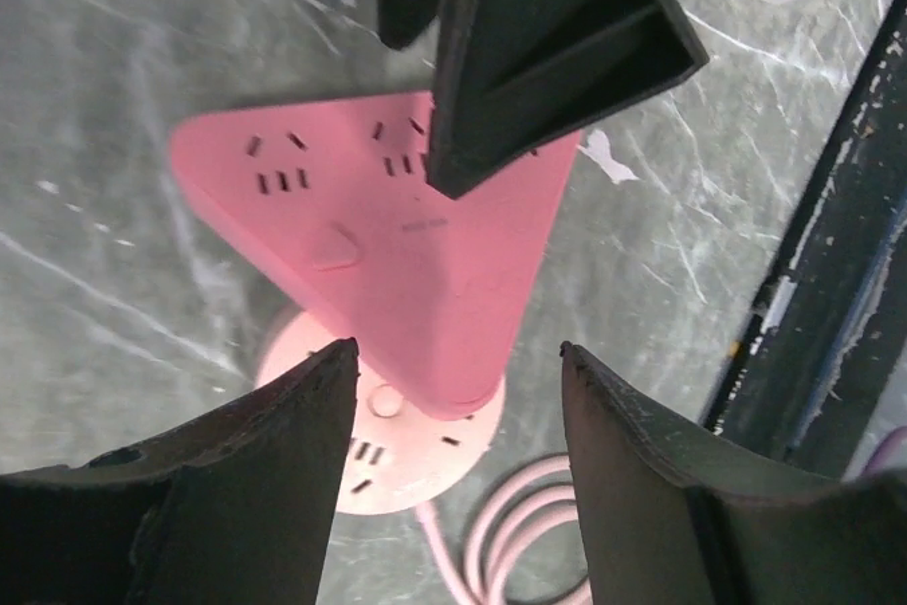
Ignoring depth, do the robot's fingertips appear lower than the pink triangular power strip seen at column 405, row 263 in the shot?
Yes.

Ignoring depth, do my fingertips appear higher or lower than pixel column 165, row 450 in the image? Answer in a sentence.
In the image, the fingertips appear higher than pixel column 165, row 450.

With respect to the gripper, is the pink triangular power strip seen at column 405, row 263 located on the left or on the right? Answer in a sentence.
For alignment with the pink triangular power strip seen at column 405, row 263, the direction of travel is left.

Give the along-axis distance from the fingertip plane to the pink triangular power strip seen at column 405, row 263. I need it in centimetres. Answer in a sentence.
Moving straight along its axis, the tool tip reaches the level of the pink triangular power strip seen at column 405, row 263 after 4.7 cm.

